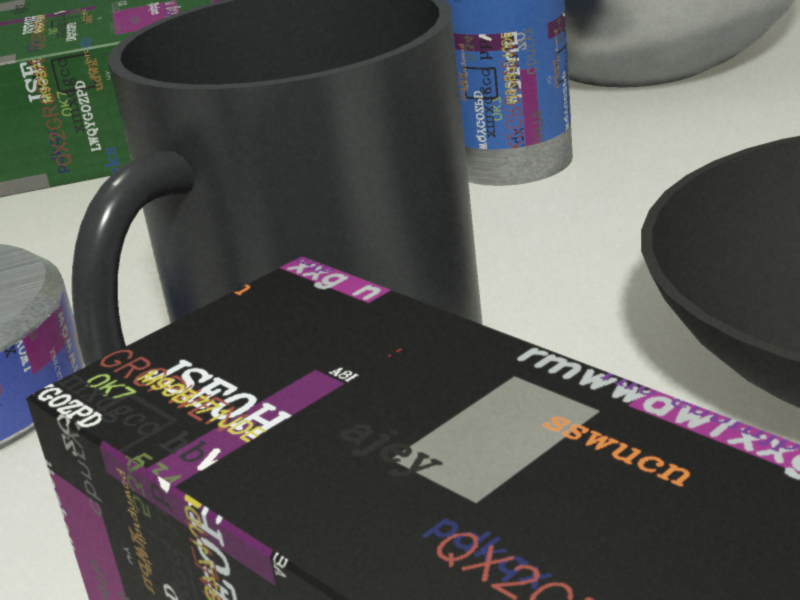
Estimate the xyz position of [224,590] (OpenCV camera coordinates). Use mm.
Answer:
(-26, 44, 184)

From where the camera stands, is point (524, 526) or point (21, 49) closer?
point (524, 526)

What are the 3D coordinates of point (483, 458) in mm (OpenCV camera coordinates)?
(12, 23, 181)

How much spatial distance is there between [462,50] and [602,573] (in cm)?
31.7

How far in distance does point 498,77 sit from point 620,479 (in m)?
0.29

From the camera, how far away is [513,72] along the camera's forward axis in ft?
1.46

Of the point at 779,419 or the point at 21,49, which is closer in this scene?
the point at 779,419

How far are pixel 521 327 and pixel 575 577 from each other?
217 millimetres

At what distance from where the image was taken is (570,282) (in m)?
0.39

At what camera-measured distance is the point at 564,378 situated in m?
0.20

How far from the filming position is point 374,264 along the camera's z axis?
11.30 inches

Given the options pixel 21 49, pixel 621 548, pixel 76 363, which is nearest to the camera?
pixel 621 548

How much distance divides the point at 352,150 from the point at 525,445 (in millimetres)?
110

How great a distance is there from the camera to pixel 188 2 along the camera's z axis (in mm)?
548

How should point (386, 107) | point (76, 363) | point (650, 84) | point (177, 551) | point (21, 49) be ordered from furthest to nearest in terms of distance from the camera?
point (650, 84), point (21, 49), point (76, 363), point (386, 107), point (177, 551)

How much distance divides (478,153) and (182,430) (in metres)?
0.28

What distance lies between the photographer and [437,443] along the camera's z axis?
0.19 meters

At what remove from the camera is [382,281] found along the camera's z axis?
29.0 cm

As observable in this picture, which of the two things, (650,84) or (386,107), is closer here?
(386,107)

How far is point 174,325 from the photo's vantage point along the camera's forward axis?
22.9cm

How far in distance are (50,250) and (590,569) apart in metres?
0.35

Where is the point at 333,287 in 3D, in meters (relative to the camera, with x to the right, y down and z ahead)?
(-0.013, -0.002, 0.235)

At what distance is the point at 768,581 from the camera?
0.15 metres
